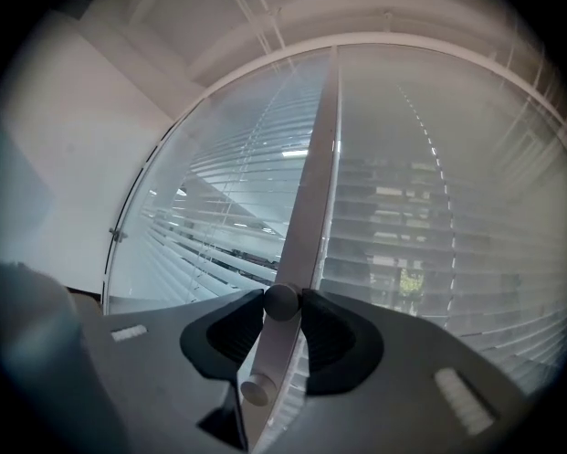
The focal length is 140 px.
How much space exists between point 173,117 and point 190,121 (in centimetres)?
123.9

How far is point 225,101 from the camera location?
504 millimetres

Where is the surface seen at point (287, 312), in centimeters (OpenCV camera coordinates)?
(0.3, 7.1, 10.4)

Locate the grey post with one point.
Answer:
(311, 185)

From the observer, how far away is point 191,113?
29.50 inches

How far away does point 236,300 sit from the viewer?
0.262ft

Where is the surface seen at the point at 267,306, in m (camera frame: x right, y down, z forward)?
(-0.014, 0.066, 0.106)

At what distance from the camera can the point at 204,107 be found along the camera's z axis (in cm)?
64.9

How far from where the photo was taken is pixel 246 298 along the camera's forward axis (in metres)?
0.085

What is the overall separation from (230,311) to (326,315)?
0.179 ft

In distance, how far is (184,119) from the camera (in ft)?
2.493

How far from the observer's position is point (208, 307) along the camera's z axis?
0.218 feet

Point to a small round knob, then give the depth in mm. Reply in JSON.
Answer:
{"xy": [281, 303], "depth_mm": 105}

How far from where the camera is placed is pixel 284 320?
0.338ft
